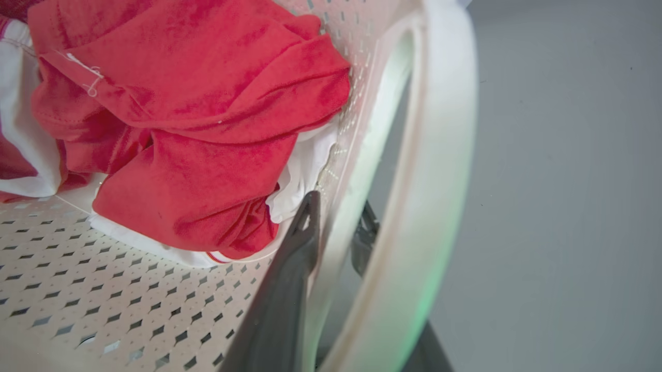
1. How far is the spot at (608, 191) from me, looking through this camera?
A) 61.9 cm
B) 41.5 cm
B
2. need distance the spot at (558, 57) to the spot at (571, 30)
A) 1.3 cm
B) 2.8 cm
C) 6.1 cm
C
3. Give me the direct distance from the spot at (566, 109) to the spot at (608, 191).
A) 10.7 cm
B) 7.1 cm
C) 4.8 cm
D) 15.9 cm
D
4. Estimate depth: the spot at (505, 332).
A) 61.4 cm
B) 24.4 cm
C) 38.7 cm
C
